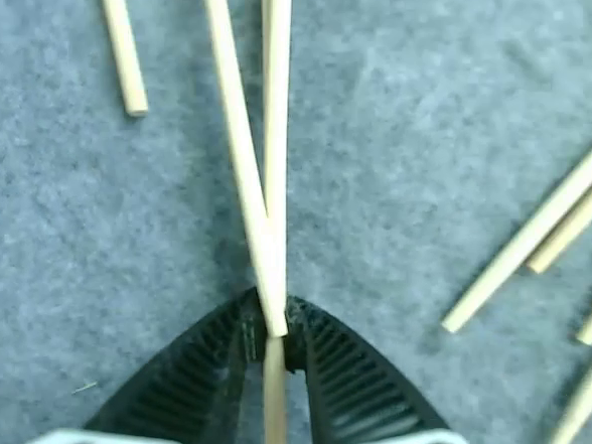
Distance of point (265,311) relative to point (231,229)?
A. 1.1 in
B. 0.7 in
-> A
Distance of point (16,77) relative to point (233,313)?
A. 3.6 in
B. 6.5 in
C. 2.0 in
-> A
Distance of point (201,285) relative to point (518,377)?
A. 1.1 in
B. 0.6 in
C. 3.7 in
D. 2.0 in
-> C
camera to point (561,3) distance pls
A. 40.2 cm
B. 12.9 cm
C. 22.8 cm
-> B
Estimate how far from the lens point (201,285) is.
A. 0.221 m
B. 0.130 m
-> B
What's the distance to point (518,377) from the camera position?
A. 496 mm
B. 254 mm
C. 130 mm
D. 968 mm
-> C
